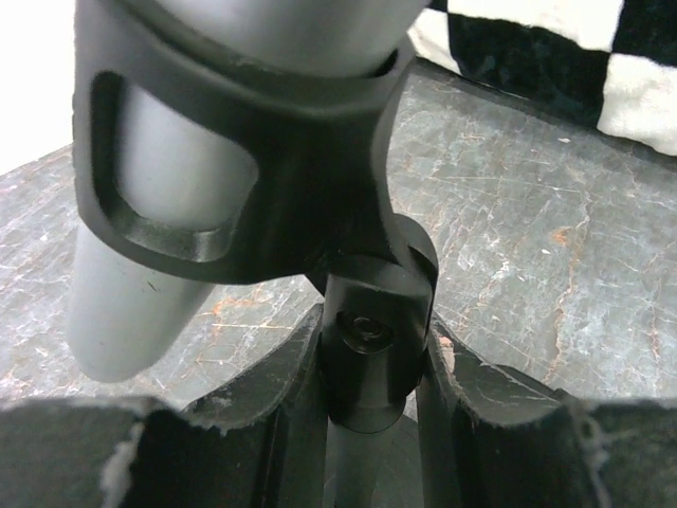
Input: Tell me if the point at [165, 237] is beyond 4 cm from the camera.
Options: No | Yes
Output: Yes
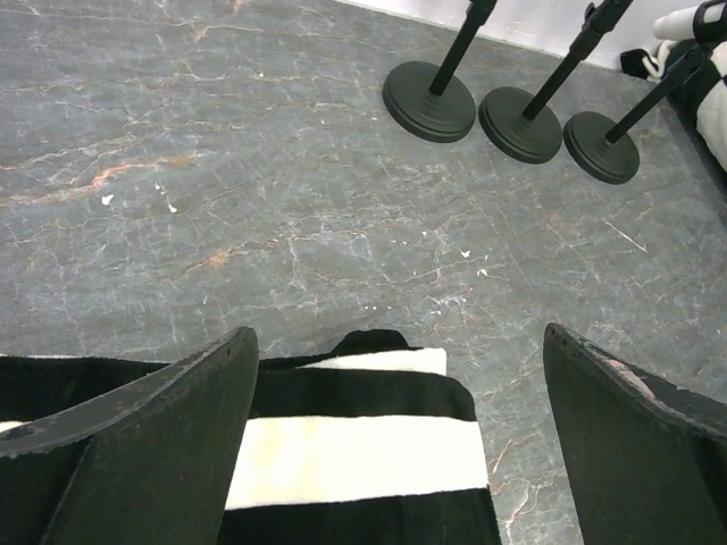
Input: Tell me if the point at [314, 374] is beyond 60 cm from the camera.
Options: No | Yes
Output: No
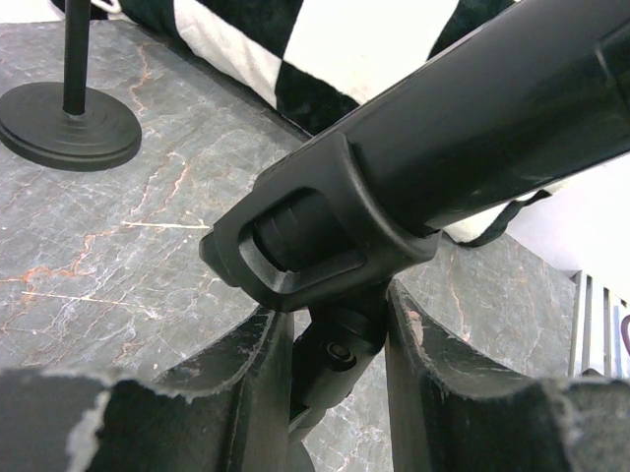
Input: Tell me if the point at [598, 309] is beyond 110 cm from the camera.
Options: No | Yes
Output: No
